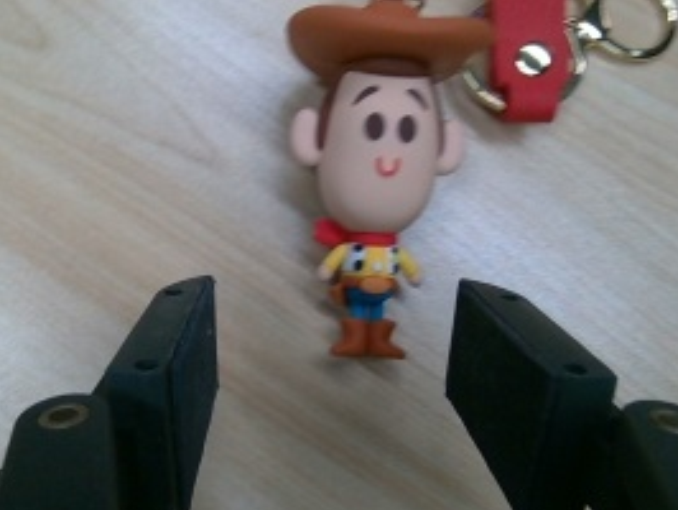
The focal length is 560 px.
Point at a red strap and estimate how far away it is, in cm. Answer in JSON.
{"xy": [526, 31], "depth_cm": 12.4}
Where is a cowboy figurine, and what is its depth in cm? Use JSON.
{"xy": [378, 144], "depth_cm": 10.7}
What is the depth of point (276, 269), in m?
0.125
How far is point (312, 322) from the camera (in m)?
0.124
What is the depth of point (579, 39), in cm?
13.7
